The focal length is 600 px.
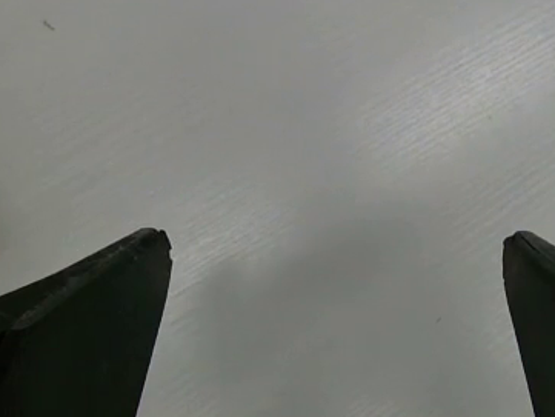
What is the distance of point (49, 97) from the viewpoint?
287 mm

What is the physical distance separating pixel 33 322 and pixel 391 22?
244 millimetres

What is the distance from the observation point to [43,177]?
28.4 centimetres

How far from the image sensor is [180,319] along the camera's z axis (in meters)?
0.279

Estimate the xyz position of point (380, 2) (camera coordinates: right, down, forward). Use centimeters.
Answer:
(5.2, -10.4, 29.3)

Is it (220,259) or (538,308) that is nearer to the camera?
(538,308)

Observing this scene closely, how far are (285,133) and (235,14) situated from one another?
0.063 metres

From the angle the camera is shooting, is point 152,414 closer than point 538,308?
No

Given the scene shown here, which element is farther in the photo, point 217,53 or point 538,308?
point 217,53

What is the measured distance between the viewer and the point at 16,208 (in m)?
0.282

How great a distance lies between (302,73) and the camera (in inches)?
11.40

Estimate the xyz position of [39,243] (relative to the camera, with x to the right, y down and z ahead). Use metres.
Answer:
(-0.104, 0.015, 0.281)

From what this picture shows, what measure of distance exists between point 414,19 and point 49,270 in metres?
0.207

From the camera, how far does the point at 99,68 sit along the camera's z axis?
28.9 cm

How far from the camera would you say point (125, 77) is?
288 mm

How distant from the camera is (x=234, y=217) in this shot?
0.928 feet

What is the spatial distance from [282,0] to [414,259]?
0.464 feet

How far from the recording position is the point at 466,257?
28.2 centimetres

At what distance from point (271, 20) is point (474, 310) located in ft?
0.559

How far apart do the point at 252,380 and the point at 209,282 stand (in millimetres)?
48

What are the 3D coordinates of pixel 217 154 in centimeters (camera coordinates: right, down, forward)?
(-2.7, -2.5, 28.5)
